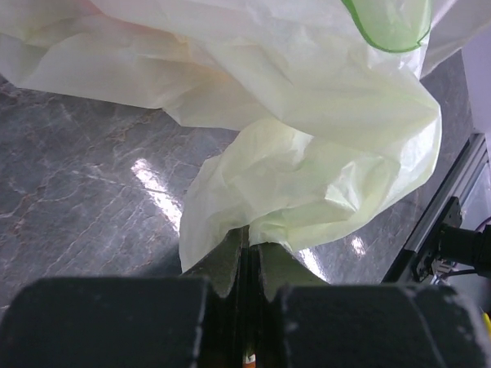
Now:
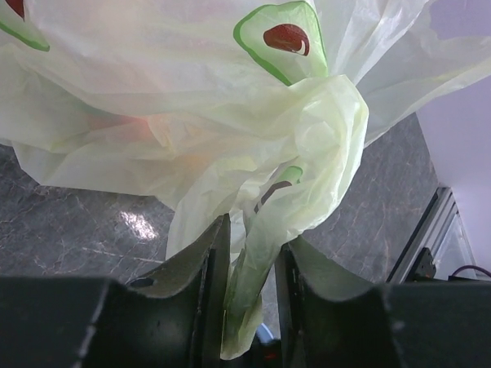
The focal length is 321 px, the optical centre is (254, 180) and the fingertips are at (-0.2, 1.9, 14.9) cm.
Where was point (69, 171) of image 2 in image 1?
[52, 72]
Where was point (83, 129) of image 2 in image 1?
[70, 13]
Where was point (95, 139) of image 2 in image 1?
[86, 28]
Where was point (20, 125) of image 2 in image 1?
out of view
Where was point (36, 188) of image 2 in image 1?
[3, 87]
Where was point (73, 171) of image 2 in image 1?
[58, 73]
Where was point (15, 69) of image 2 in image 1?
out of view
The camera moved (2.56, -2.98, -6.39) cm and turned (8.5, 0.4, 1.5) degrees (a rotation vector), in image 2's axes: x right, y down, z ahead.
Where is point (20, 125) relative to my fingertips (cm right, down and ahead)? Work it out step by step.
In image 1: out of view, so can't triangulate
Depth ≈ 24.7 cm
Right of the camera ≈ -18.3 cm
Down from the camera ≈ -4.3 cm
From the fingertips = (right, down, depth) - fingertips = (-18.3, -4.3, 24.7) - (-0.2, 1.9, 14.9) = (-18.1, -6.2, 9.8) cm
Between the fingers? no
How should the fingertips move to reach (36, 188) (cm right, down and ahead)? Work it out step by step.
In image 1: (3, 87)
Lens distortion: small
With the camera's turn undone = (3, 87) rotated by (-8.5, -0.4, -1.5) degrees = (5, 143)
Disparity in y = 143 - 188 = -45 px
Pixels from centre = 143 - 180 = -37 px
Depth = (focal length · move down - pixels from centre · move ahead) / disparity = (321 · (-2.98) - (-37) · (-6.39)) / (-45) = (-956.58 - 236.43) / (-45) = -1193.01 / (-45) = 26.5 cm
Right of the camera ≈ -18.3 cm
Down from the camera ≈ 0.7 cm
From the fingertips = (right, down, depth) - fingertips = (-18.3, 0.7, 26.5) - (-0.2, 1.9, 14.9) = (-18.1, -1.2, 11.6) cm
Between the fingers? no
